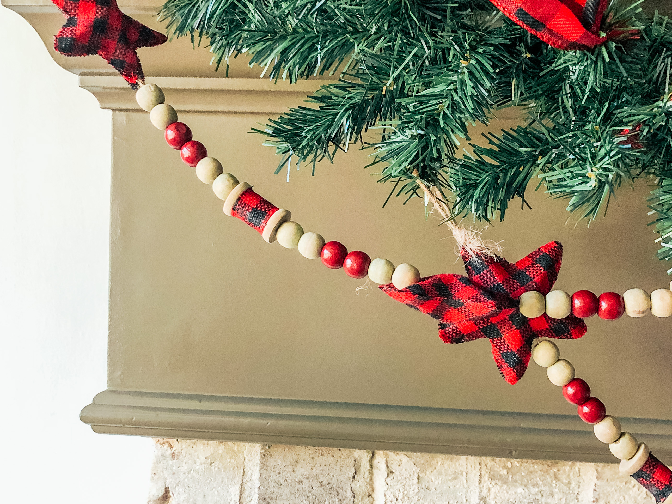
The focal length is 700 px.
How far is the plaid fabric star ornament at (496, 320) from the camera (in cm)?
42.5
